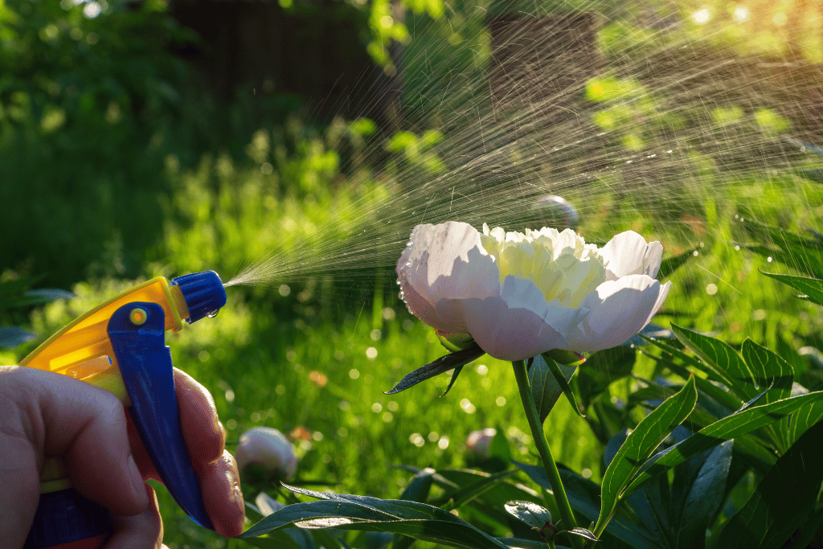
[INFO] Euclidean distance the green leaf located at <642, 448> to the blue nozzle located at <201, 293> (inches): 8.5
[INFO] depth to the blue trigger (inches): 16.9
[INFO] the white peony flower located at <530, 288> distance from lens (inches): 15.9
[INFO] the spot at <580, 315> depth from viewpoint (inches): 16.0
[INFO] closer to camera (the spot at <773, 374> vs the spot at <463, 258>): spot at <463, 258>
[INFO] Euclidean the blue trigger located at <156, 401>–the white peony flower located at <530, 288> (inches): 6.7
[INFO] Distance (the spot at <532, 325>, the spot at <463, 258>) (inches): 1.6
